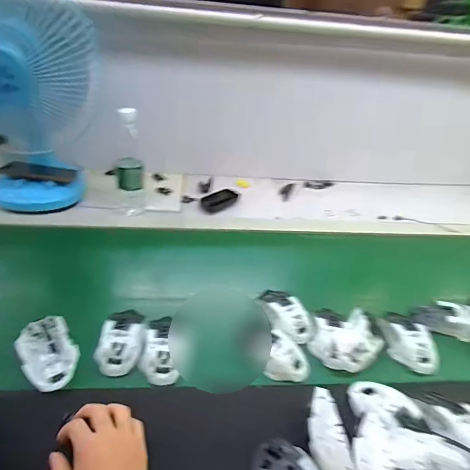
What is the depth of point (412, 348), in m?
0.55
